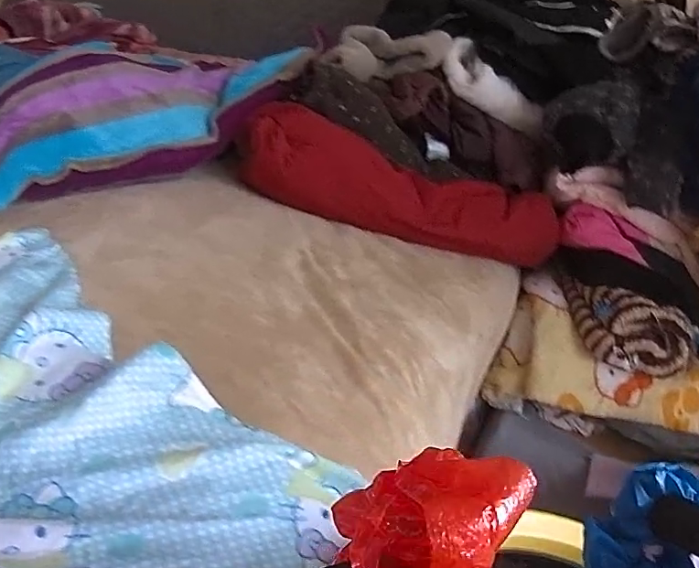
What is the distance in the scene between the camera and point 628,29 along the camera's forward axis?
32.64 inches

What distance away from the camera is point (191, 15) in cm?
147.2

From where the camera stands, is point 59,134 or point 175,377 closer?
point 175,377

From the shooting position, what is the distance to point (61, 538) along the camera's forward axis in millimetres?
265

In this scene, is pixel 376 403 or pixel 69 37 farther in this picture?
pixel 69 37

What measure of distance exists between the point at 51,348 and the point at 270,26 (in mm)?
1275

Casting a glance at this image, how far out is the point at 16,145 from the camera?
595 millimetres

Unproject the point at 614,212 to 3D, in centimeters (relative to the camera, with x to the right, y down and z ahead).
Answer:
(40.9, -12.5, 81.5)

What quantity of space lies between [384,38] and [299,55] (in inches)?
5.71

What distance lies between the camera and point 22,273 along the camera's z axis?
0.483 m

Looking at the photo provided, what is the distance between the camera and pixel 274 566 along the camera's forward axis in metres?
0.288

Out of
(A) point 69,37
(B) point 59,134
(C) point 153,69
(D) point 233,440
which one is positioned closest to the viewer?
(D) point 233,440

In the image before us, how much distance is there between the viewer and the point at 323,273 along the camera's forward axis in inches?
26.03

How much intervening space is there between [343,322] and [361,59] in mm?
538

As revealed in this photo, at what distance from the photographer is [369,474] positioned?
40.4 cm

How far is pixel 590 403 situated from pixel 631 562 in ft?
2.162

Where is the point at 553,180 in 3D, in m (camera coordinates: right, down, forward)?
(0.322, -0.175, 0.858)

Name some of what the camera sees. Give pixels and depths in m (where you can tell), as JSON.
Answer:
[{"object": "bed", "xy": [280, 299], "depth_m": 0.583}, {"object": "crumpled red plastic bag", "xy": [431, 527]}, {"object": "blue bag", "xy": [636, 564], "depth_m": 0.186}, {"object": "light blue blanket", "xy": [49, 445], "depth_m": 0.313}]
